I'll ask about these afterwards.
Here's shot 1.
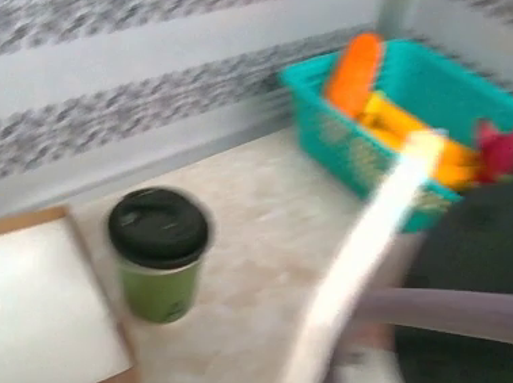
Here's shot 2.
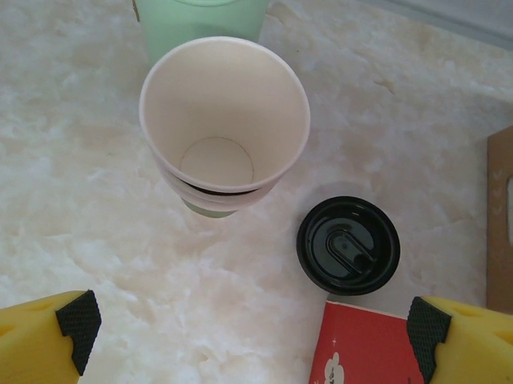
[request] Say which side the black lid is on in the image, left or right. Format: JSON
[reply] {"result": "right"}
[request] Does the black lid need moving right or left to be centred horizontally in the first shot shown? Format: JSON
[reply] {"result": "right"}
